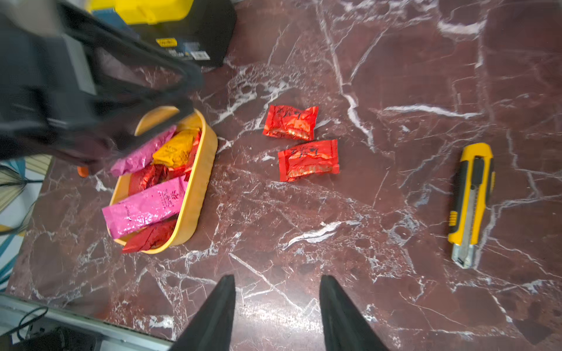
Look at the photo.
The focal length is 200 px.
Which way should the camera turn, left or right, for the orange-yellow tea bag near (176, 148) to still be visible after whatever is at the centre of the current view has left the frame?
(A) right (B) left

(B) left

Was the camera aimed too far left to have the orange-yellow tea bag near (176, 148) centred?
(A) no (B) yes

(A) no

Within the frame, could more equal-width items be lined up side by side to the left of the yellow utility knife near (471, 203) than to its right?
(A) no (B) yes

(B) yes

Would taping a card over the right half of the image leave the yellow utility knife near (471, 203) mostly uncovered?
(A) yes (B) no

(B) no

